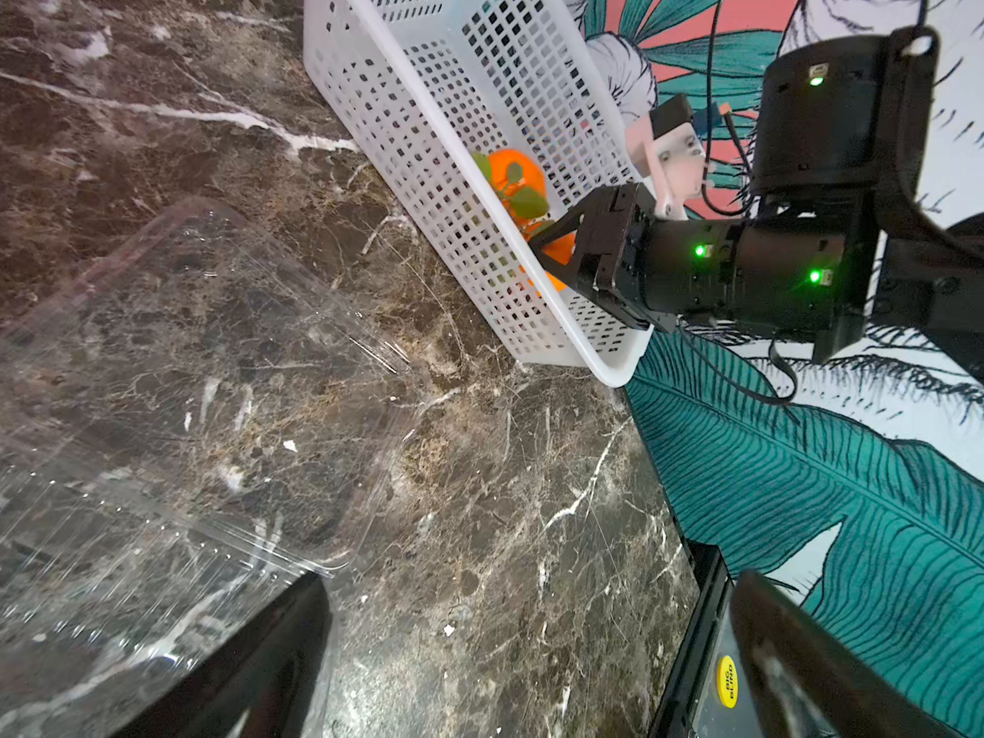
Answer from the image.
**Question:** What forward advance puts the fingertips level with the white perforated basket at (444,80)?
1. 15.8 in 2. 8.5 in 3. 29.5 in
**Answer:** 1. 15.8 in

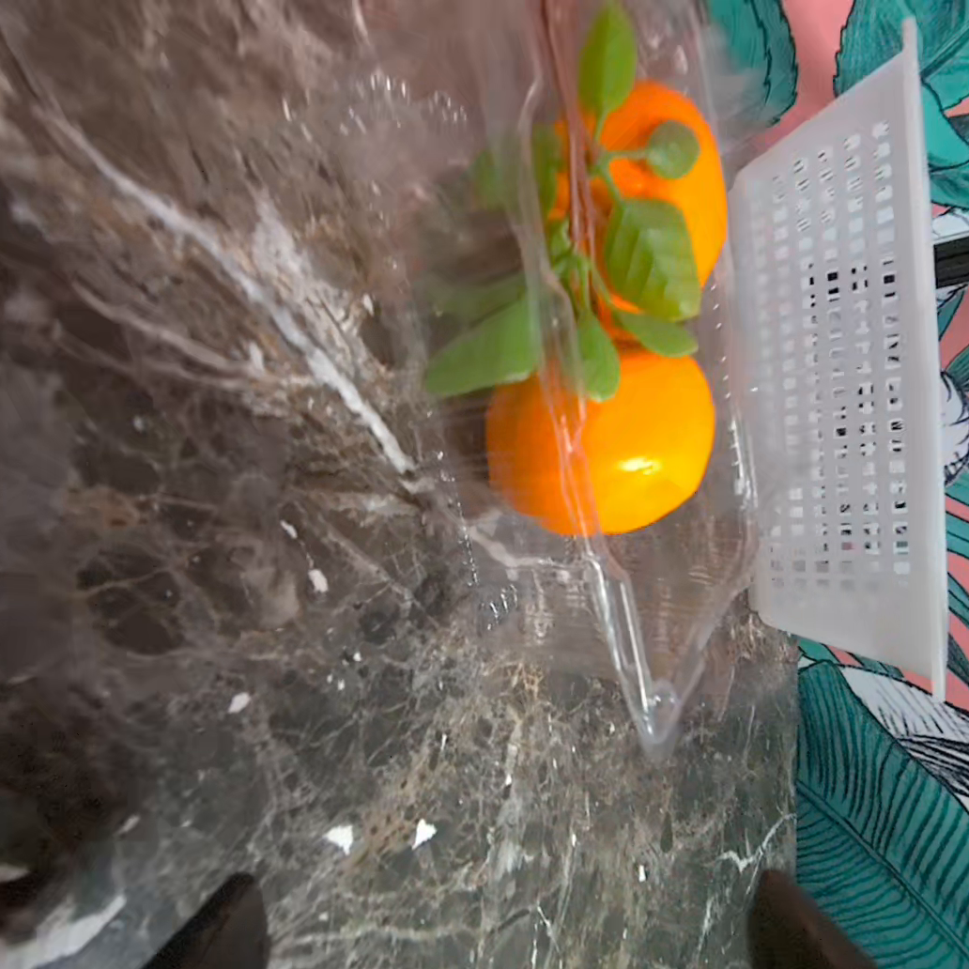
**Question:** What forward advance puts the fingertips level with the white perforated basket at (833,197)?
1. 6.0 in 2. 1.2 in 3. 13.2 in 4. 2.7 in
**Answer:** 3. 13.2 in

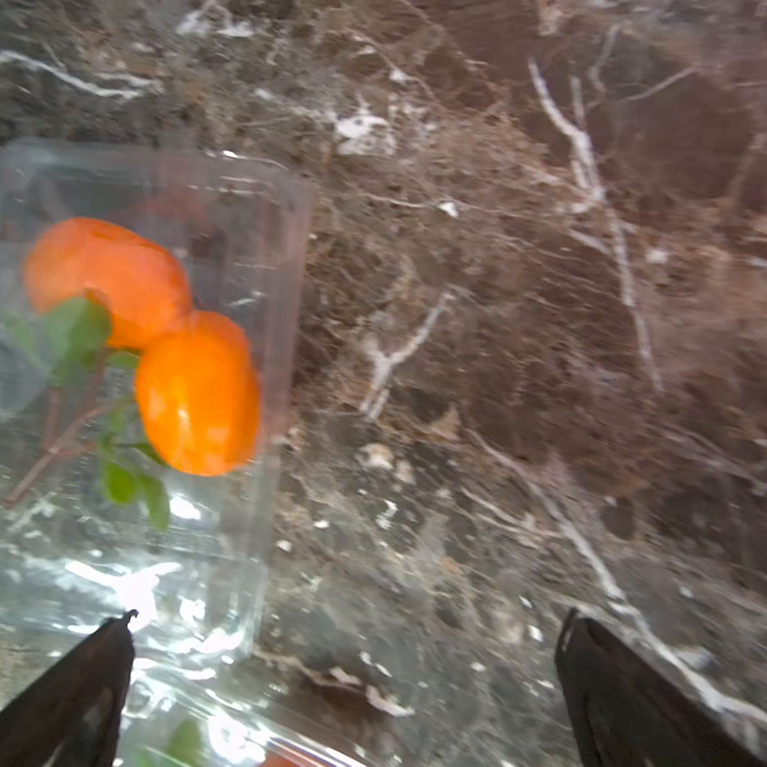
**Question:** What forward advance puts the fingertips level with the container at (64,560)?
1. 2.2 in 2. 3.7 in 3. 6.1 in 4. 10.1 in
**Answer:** 2. 3.7 in

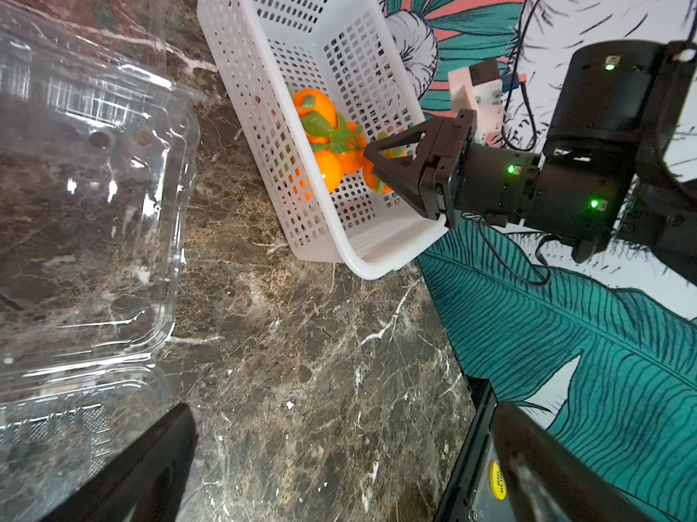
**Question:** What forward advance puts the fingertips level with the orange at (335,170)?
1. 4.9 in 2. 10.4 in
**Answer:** 2. 10.4 in

